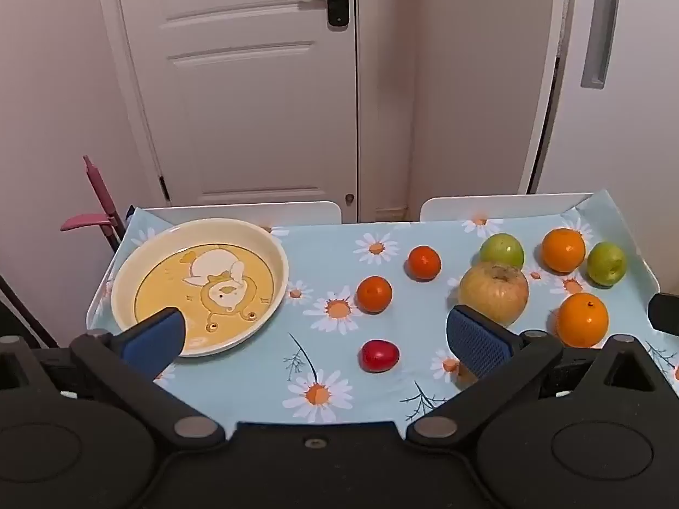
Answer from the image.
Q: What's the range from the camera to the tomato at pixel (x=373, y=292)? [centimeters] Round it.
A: 41
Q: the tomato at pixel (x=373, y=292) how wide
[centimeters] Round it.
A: 4
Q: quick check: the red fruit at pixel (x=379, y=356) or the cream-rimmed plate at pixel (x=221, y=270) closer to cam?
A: red fruit
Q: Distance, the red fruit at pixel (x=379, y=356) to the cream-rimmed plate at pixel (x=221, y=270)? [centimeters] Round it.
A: 22
